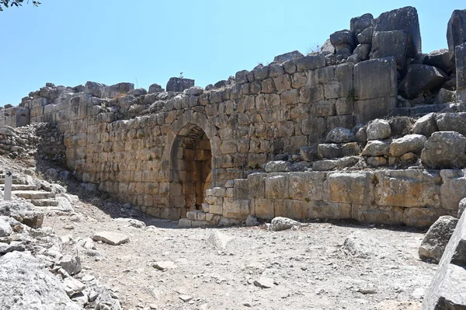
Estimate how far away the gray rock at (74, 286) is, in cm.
279.1
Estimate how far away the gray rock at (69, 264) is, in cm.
320.5
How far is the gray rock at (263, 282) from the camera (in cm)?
361.5
